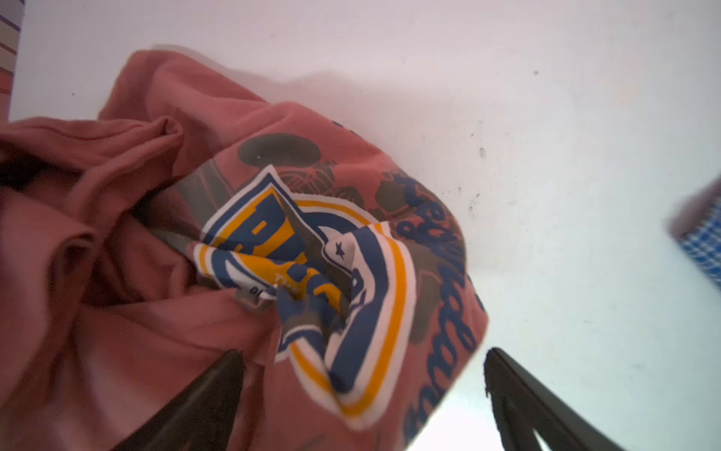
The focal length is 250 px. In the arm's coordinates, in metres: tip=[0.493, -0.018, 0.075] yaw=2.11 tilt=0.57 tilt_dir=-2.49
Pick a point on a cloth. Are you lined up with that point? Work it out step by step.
Cloth: at (241, 218)
Going straight down, the gripper lands at: (365, 322)
Gap right in the image ≈ -0.053 m
Gap up in the image ≈ 0.055 m
Image right, in the arm's axes = (cos(yaw), sin(yaw)) = (cos(2.11), sin(2.11)) = (-0.513, 0.858)
Image up, in the arm's axes = (-sin(yaw), cos(yaw)) = (-0.858, -0.513)
Move = gap right × image right + gap up × image up = -0.053 × (-0.513, 0.858) + 0.055 × (-0.858, -0.513) = (-0.020, -0.074) m
New position = tip + move = (0.493, -0.018) + (-0.020, -0.074) = (0.473, -0.092) m
Length of the move = √((-0.020)² + (-0.074)²) = 0.077 m
Lined up (within 0.02 m)? 0.077 ≥ 0.02, so no
